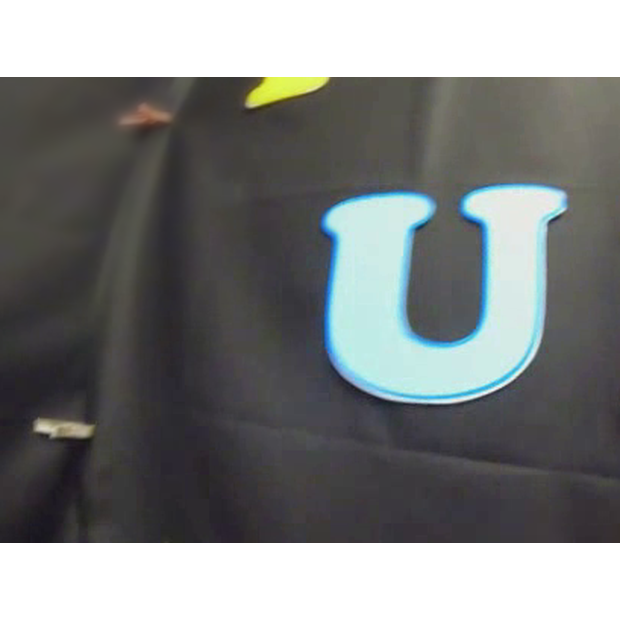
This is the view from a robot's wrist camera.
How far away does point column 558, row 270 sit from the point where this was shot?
Close to 53.6cm.

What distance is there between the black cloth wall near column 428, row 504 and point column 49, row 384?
roughly 70.7cm

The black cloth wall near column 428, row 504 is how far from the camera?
Around 54.2cm.

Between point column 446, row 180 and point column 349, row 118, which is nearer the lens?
That's point column 446, row 180.

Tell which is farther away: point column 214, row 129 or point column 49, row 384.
point column 214, row 129

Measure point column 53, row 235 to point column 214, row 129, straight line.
approx 39.3cm

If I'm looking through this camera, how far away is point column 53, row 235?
The camera is 86.4cm from point column 53, row 235.

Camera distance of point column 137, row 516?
Somewhere near 79.5cm.

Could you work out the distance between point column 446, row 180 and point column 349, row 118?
24.3cm or so.

